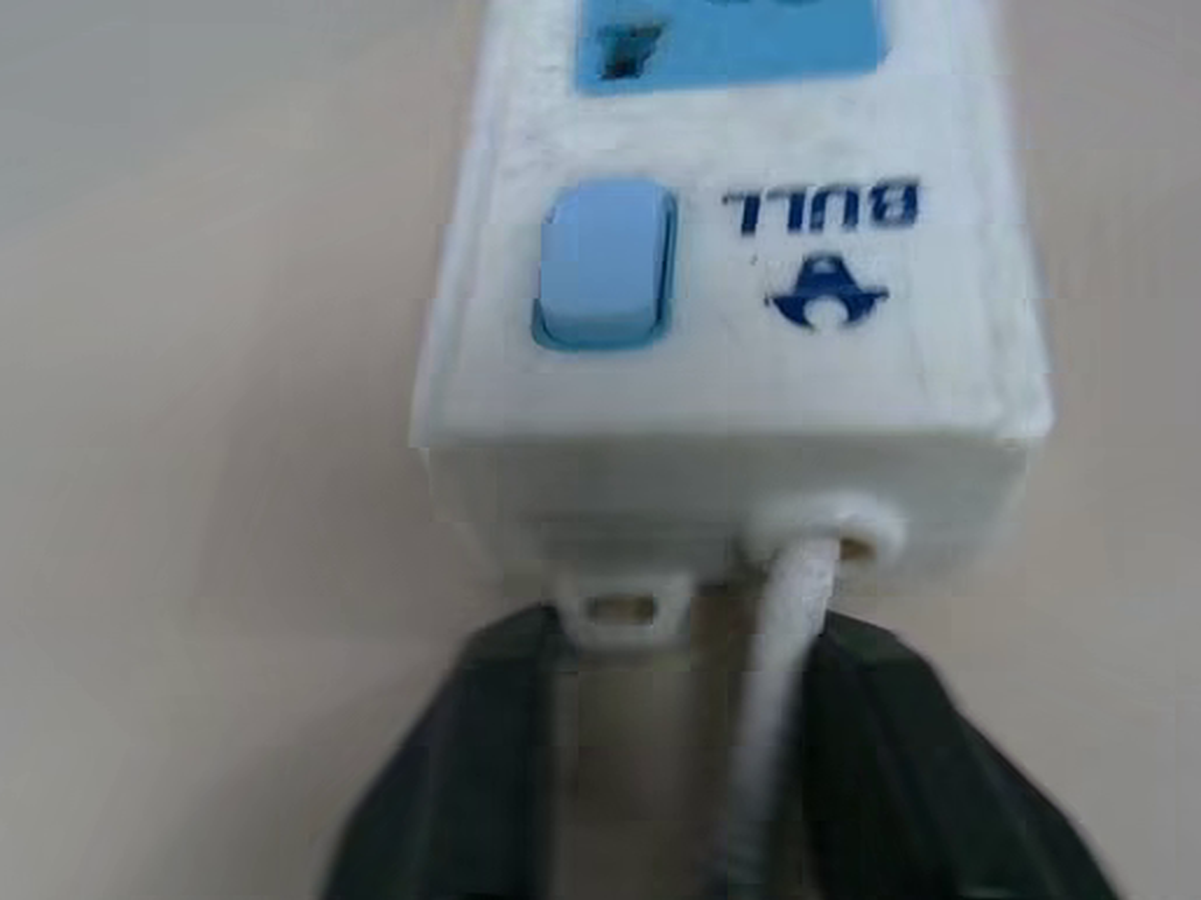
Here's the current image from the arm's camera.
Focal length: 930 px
[request] Any idea how wide the blue switch at (607, 234) is?
[reply] roughly 13 millimetres
[request] please estimate depth for the blue switch at (607, 234)
[reply] roughly 93 millimetres
